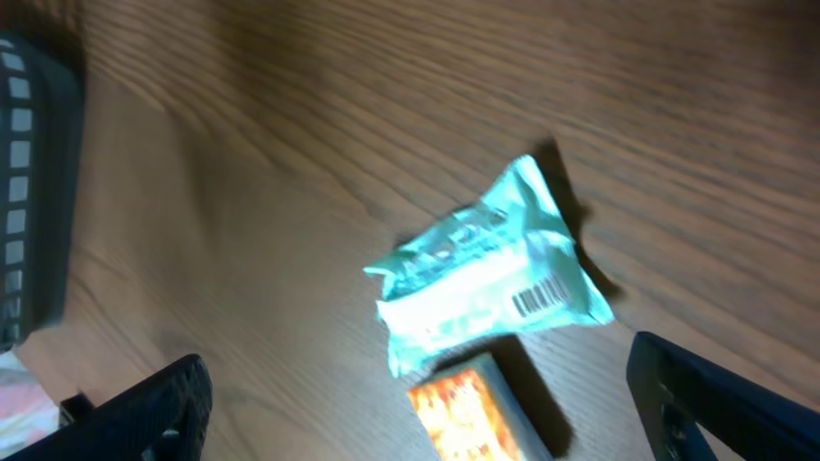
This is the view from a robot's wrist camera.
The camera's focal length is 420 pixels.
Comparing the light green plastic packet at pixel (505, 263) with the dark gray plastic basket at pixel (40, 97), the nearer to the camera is the light green plastic packet.
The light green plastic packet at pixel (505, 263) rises 3.9 cm from the table.
